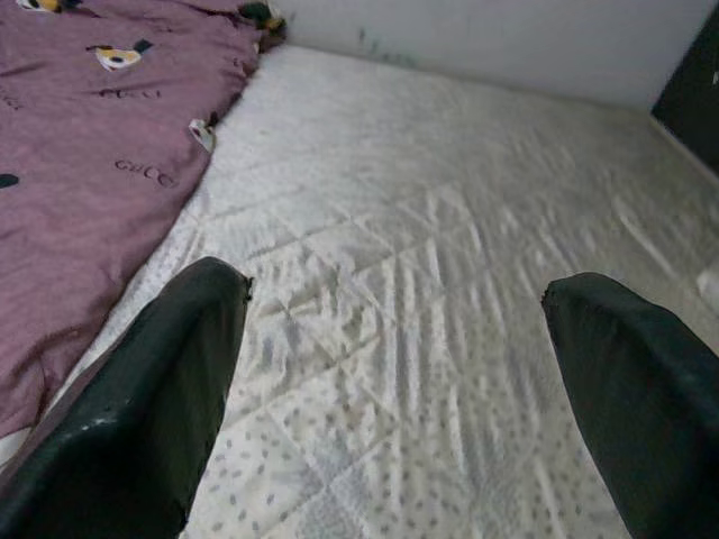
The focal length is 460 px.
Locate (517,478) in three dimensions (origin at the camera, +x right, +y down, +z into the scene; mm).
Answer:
(154, 209, 448)

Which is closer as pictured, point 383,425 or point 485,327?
point 383,425

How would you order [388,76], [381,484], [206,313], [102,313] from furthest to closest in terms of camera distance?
1. [388,76]
2. [102,313]
3. [381,484]
4. [206,313]

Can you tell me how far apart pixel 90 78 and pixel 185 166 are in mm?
326

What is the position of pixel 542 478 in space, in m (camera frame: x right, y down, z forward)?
(0.180, 0.212, 0.453)

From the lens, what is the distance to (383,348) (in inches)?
21.16

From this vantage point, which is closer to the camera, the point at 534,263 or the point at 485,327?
the point at 485,327

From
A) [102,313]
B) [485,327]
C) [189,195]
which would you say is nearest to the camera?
[102,313]

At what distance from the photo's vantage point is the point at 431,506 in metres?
0.415

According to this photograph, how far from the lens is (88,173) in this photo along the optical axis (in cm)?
64.4

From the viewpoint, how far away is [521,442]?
478 millimetres

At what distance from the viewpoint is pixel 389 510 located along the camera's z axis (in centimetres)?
40.6

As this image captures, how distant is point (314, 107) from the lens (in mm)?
977

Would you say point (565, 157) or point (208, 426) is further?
point (565, 157)

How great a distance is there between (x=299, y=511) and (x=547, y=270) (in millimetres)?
508

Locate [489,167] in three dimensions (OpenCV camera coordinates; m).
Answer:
(0.258, -0.196, 0.916)

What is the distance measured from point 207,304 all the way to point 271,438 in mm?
397

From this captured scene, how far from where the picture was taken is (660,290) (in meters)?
0.724

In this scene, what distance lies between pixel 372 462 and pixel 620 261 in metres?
0.570

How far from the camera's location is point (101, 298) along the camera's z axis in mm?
494

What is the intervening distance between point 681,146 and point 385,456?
118.6 cm

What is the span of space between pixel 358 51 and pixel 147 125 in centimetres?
70.3

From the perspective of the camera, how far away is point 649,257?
790mm
